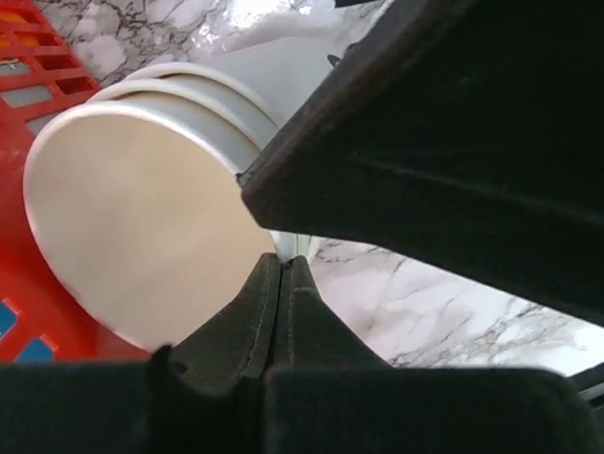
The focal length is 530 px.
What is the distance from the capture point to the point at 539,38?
0.06 metres

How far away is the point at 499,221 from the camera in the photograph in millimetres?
93

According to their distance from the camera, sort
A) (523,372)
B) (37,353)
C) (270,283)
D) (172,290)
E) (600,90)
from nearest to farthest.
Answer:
(523,372)
(600,90)
(270,283)
(37,353)
(172,290)

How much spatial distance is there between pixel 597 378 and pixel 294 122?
1.279ft

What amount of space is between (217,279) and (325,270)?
0.18 metres

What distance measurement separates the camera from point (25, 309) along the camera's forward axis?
0.538 ft

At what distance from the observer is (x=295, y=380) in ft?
0.11

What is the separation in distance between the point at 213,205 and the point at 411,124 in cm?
12.9

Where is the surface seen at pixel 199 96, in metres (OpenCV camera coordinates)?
(-0.028, -0.036, 0.145)

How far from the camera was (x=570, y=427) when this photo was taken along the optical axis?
3.2cm

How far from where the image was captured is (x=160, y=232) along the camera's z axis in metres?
0.20

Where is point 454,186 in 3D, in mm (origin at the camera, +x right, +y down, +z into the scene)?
(25, -7, 88)

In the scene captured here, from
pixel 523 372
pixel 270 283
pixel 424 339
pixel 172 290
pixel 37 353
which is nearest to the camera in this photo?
pixel 523 372

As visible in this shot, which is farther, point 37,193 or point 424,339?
point 424,339

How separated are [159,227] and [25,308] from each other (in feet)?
0.17

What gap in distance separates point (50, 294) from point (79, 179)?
4.0 centimetres

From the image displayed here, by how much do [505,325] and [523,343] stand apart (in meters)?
0.02

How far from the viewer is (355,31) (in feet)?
0.97

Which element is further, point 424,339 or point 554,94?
point 424,339

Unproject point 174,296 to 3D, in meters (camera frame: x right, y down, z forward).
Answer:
(-0.046, 0.024, 0.191)

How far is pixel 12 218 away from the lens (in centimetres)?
18.1

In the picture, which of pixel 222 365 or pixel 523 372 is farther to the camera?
pixel 222 365

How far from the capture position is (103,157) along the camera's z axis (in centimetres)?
17.0
